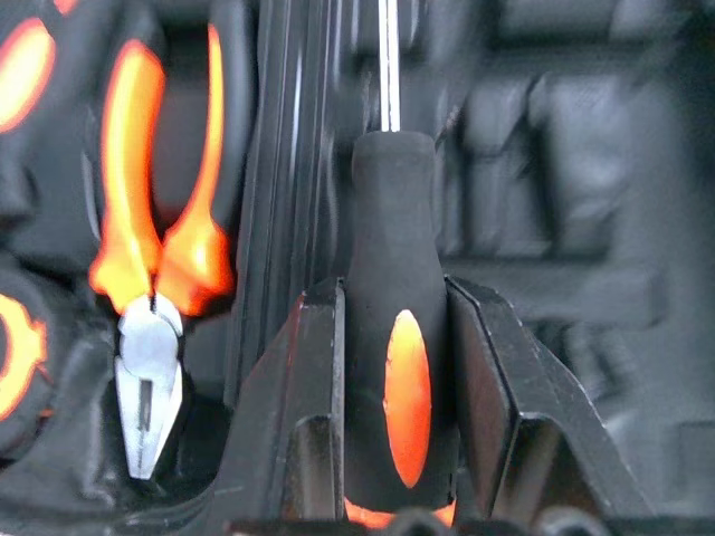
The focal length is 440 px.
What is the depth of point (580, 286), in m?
0.109
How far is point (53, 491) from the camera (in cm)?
10.3
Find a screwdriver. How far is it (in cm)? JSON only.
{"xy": [397, 381], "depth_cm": 7.5}
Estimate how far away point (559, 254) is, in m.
0.111
